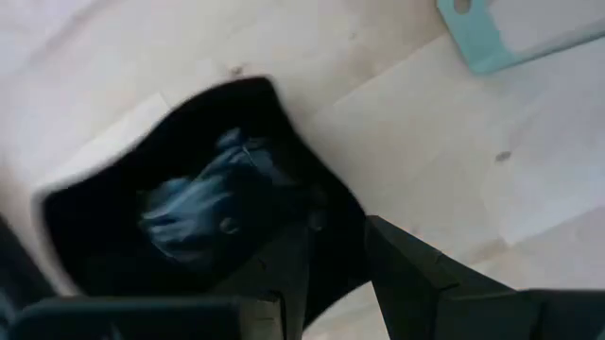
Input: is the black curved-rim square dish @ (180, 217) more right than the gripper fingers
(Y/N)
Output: N.
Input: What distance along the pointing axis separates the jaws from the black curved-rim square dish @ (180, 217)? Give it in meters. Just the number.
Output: 0.022
